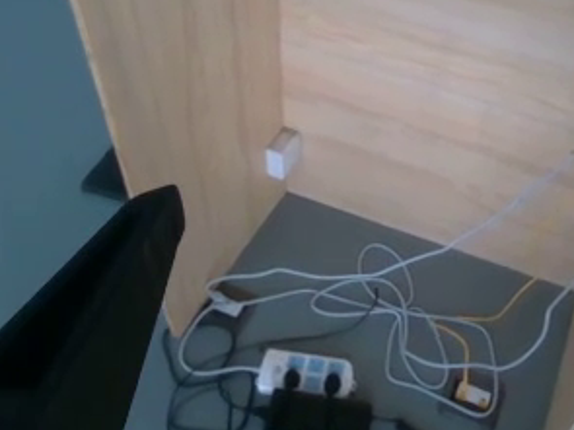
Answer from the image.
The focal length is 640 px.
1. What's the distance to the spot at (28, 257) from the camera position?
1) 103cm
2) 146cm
2
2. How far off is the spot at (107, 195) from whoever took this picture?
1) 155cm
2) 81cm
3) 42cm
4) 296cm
1
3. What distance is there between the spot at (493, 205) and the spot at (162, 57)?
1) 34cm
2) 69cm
2
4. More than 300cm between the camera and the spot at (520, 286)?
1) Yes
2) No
2
